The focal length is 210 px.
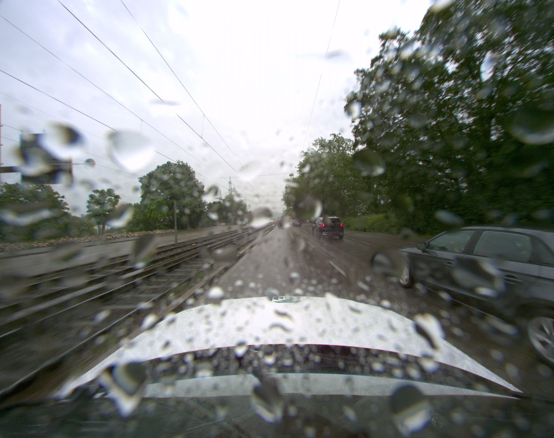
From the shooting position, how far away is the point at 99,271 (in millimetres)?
8175

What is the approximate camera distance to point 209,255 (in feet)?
36.9

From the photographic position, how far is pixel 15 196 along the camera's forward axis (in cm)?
2880

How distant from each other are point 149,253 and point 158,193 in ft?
119

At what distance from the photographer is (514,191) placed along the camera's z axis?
820 cm

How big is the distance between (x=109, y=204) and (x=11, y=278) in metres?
23.0

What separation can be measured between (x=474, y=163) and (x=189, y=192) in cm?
4641

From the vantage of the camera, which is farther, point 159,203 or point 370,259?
point 159,203

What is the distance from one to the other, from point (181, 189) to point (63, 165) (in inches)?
1221

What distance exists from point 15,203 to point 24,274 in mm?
31738

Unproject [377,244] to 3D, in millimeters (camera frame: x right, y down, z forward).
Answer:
(5257, 1428, 11220)

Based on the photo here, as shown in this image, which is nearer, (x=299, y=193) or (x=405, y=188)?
(x=405, y=188)

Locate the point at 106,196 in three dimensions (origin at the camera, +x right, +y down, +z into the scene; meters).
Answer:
(-21.97, -2.63, 26.18)

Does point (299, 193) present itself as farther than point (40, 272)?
Yes

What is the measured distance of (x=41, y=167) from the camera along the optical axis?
1396 centimetres

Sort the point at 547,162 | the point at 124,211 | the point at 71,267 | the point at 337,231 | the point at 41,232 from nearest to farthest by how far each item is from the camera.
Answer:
the point at 547,162 → the point at 71,267 → the point at 337,231 → the point at 41,232 → the point at 124,211

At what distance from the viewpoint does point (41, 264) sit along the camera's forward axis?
10.6m

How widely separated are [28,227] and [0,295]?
116 feet

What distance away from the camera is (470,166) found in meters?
10.1

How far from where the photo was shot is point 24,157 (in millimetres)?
14437

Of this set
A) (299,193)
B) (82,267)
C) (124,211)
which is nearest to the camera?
(82,267)

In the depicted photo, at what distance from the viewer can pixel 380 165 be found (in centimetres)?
1153

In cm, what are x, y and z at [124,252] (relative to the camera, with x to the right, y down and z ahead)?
(-1017, 225, 1348)
